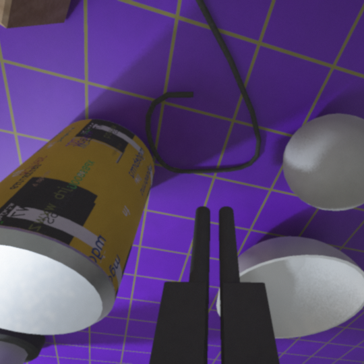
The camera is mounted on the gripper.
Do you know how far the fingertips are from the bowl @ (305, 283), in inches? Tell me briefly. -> The bowl @ (305, 283) sits 6.5 inches from the gripper's fingertips.
